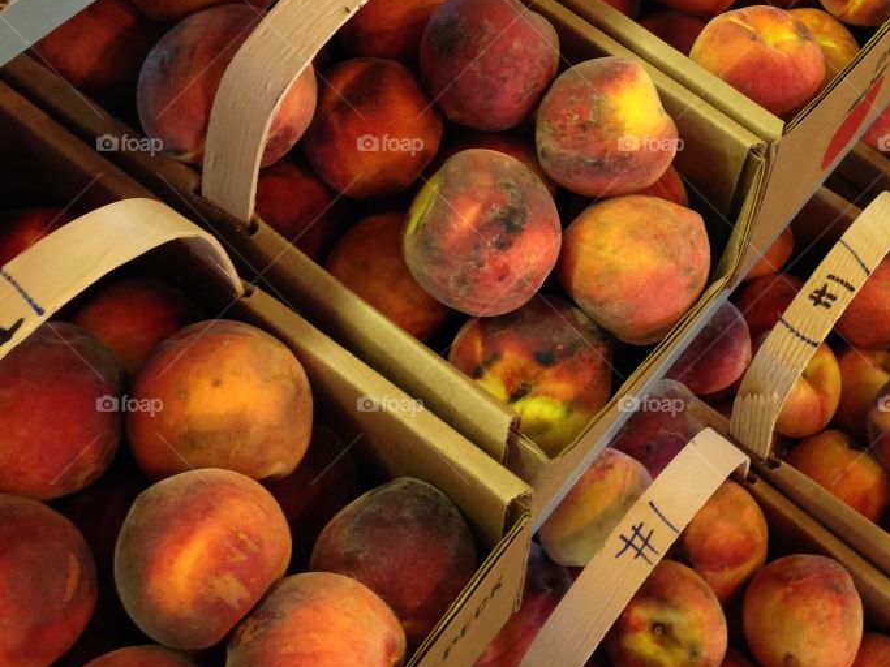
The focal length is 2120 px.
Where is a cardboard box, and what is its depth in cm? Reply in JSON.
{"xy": [365, 328], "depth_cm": 88.7}
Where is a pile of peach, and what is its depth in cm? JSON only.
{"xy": [430, 156], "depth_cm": 97.0}
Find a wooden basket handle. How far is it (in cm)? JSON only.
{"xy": [322, 21], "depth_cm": 83.7}
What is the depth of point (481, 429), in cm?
85.6
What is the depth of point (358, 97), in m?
0.956
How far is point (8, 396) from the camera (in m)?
0.827
